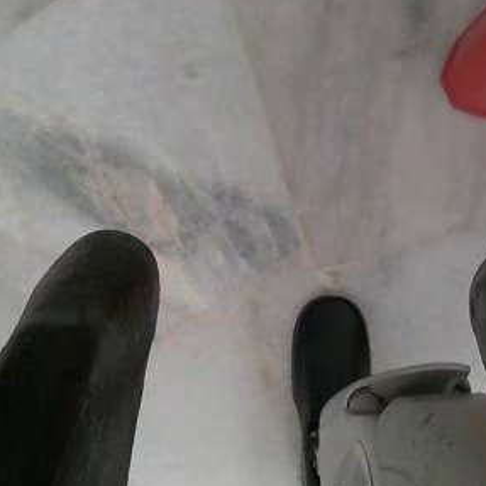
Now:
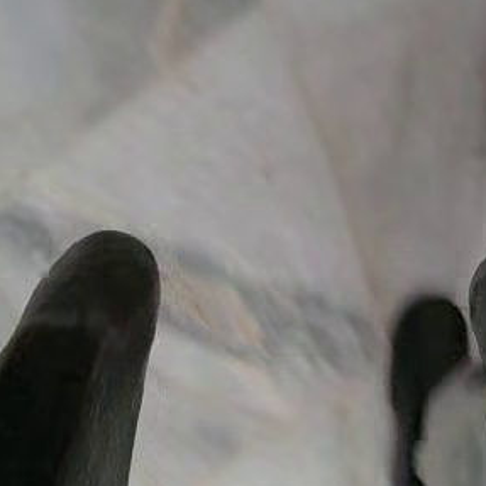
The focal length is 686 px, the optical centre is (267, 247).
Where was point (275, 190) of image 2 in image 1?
[197, 87]
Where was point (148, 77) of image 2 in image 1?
out of view
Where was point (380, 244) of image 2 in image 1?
[298, 143]
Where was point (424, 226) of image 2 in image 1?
[342, 125]
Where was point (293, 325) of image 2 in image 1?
[211, 221]
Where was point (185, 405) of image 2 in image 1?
hidden
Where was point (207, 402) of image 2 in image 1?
hidden
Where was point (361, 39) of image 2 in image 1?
out of view
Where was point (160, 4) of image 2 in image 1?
out of view
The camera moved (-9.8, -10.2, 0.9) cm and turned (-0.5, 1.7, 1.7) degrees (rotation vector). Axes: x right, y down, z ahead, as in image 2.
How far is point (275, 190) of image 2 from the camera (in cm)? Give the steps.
Same point in image 1: (197, 87)
Lens distortion: small
Without the rotation = (197, 87) rotated by (0.5, -1.7, -1.7) degrees = (171, 83)
Shift in y = 83 - 190 = -107 px
Pixels from centre = 83 - 247 = -164 px
Depth = (focal length * move down - pixels from centre * move ahead) / shift = (686 * (-10.2) - (-164) * 0.9) / (-107) = (-6997.2 - (-147.6)) / (-107) = -6849.6 / (-107) = 64.0 cm
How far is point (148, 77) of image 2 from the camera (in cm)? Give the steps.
Same point in image 1: out of view, so can't triangulate
Estimated depth ~ 64.1 cm
